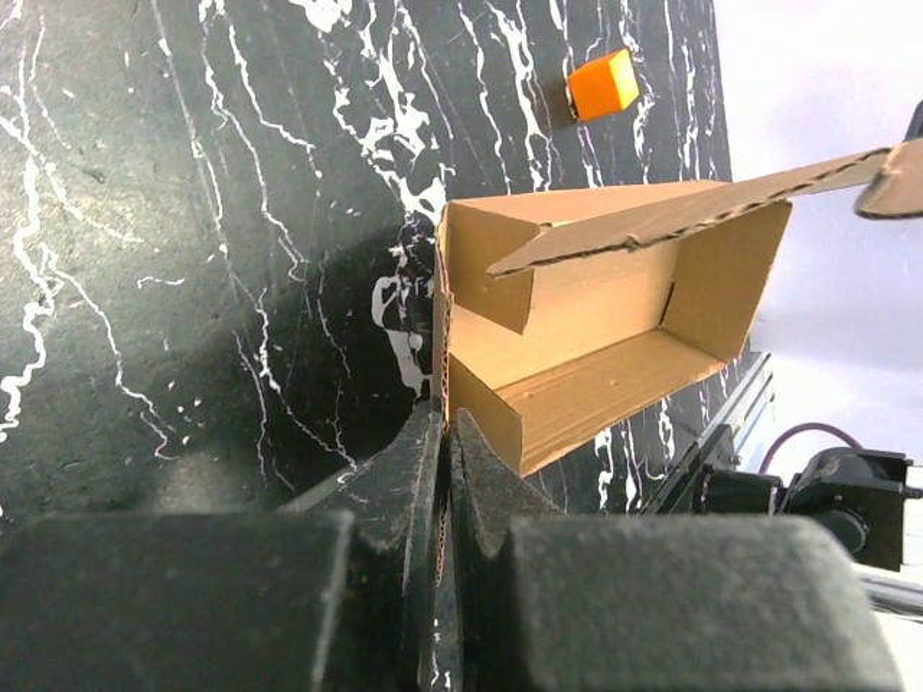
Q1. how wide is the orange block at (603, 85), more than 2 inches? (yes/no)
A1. No.

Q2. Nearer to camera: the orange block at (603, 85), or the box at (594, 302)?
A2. The box.

